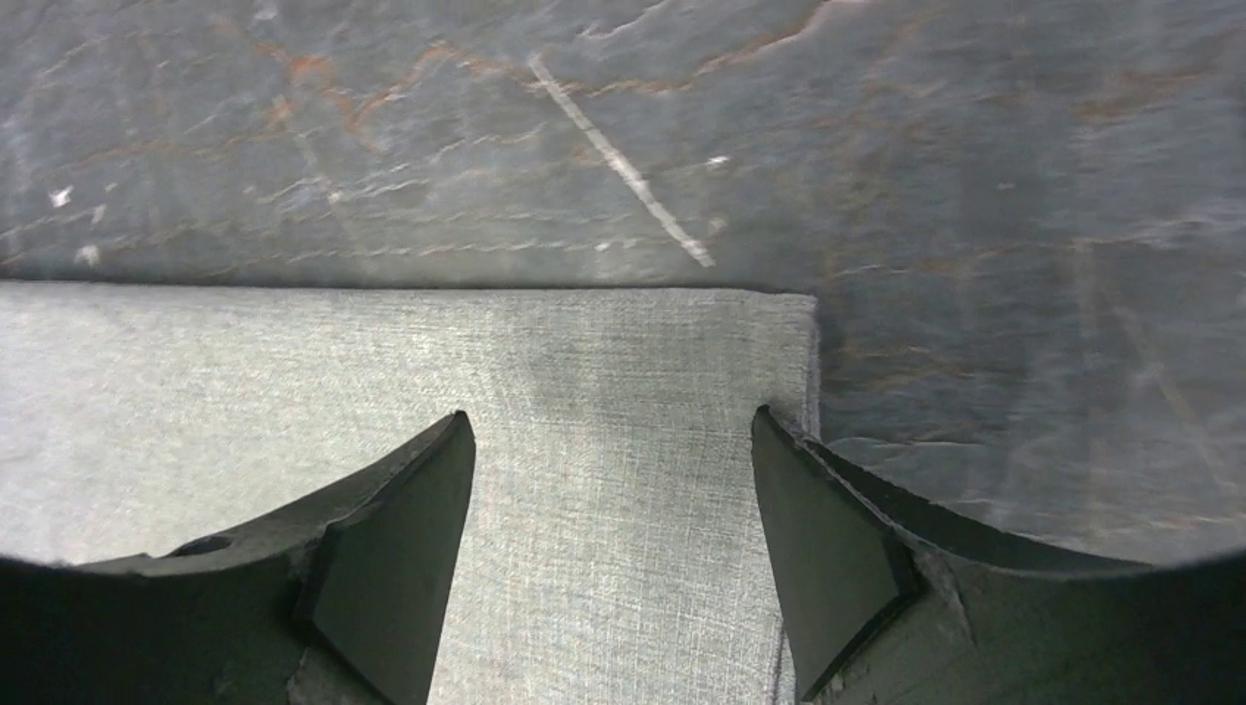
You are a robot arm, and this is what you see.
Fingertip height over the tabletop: 0.018m
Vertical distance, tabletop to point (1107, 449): 0.000m
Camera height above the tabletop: 0.150m
